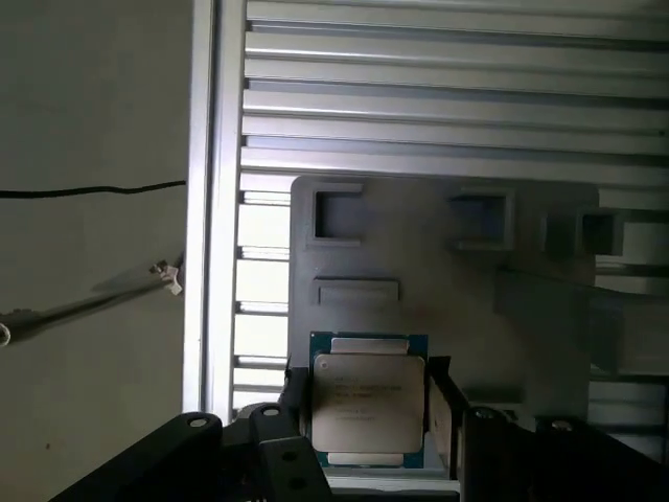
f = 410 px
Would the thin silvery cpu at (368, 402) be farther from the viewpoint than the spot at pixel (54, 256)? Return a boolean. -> false
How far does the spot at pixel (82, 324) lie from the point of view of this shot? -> That's 111.4 cm.
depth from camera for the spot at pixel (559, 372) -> It's about 29.6 cm away.
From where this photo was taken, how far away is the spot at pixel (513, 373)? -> Maybe 29.5 cm.
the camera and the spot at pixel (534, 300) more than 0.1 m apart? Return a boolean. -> true
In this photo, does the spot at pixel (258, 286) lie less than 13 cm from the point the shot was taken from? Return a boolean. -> false
